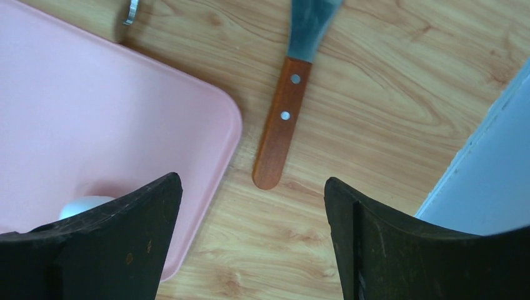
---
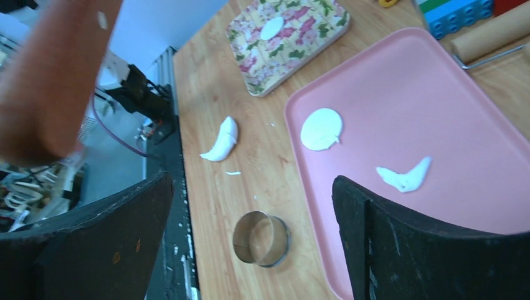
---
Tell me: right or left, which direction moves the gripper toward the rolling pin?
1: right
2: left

1

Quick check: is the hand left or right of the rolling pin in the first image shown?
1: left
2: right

2

